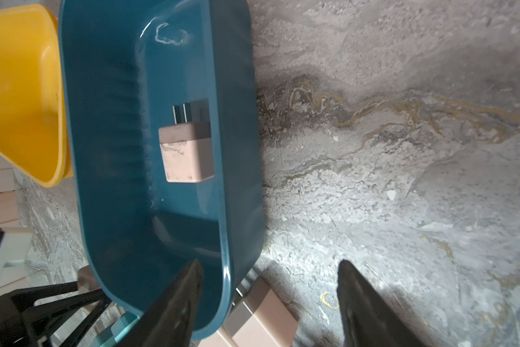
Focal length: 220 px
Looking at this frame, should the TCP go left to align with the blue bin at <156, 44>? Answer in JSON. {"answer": true}
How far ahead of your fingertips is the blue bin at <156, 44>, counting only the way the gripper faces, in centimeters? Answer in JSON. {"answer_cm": 17.0}
